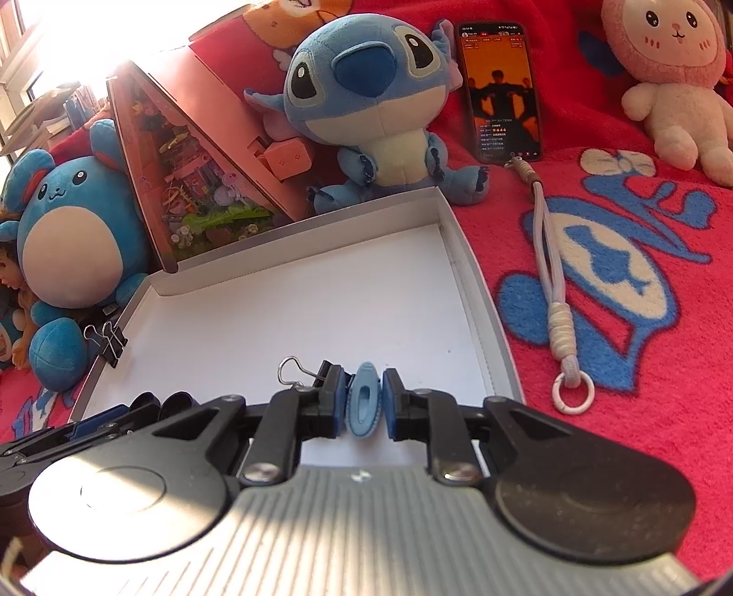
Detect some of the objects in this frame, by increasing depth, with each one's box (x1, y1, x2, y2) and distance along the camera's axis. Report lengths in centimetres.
blue Stitch plush toy: [245, 14, 488, 214]; 22.6 cm
white shallow box: [71, 188, 524, 466]; 23.7 cm
black binder clip: [83, 320, 128, 368]; 24.5 cm
smartphone: [456, 22, 542, 164]; 28.5 cm
pink toy box: [108, 47, 315, 273]; 29.4 cm

